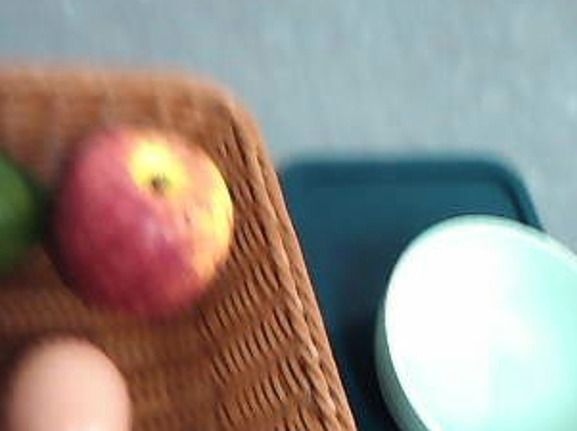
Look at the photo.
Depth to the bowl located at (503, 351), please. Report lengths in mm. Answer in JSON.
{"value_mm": 466}

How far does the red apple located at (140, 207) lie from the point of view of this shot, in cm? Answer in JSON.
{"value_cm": 33.4}

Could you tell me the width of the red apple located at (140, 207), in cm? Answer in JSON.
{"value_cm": 6.8}

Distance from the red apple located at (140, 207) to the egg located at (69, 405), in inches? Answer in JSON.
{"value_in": 3.1}

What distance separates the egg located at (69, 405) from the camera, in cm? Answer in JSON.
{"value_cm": 32.0}

